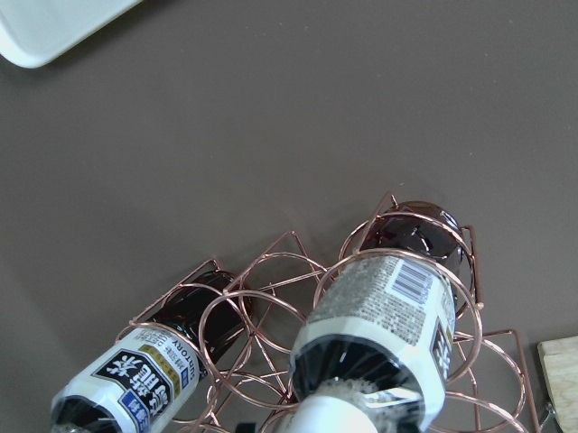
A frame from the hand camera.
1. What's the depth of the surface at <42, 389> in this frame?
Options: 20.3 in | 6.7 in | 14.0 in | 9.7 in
20.3 in
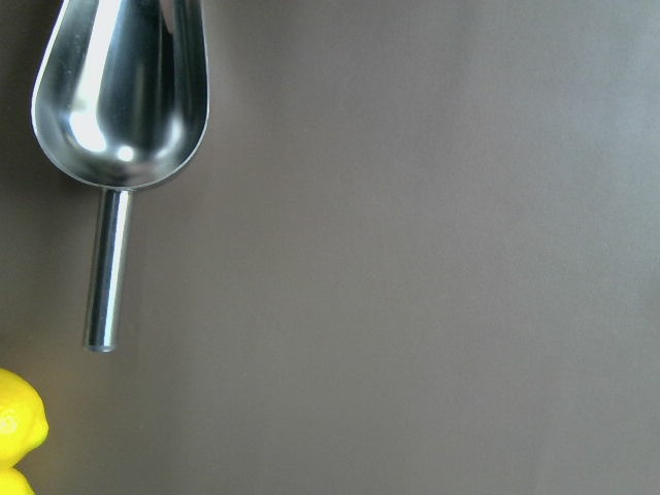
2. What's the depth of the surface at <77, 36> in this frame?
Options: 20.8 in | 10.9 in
10.9 in
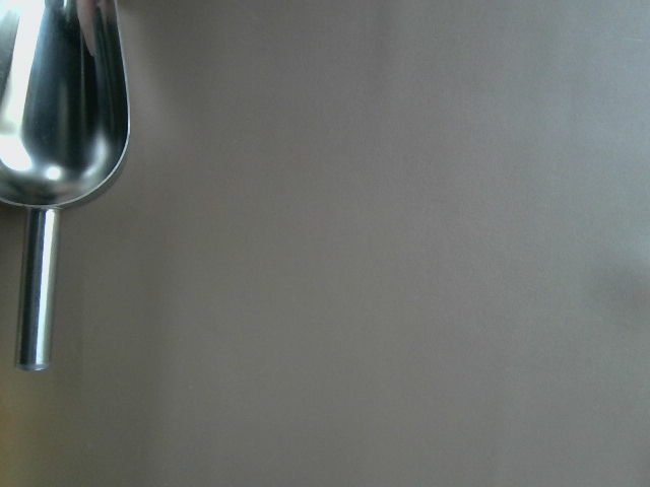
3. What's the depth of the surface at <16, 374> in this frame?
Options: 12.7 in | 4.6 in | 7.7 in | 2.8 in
12.7 in
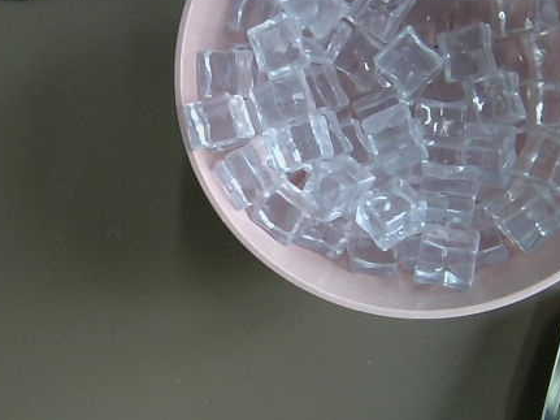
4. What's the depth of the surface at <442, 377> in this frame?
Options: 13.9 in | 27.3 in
13.9 in
